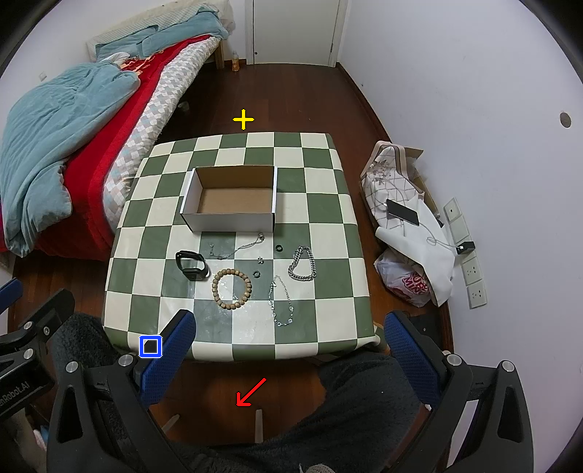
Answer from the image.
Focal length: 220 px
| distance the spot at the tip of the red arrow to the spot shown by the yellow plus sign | 155.8cm |
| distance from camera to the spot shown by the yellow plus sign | 128.8cm |
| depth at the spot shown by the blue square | 7.1cm |
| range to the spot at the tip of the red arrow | 65.6cm |
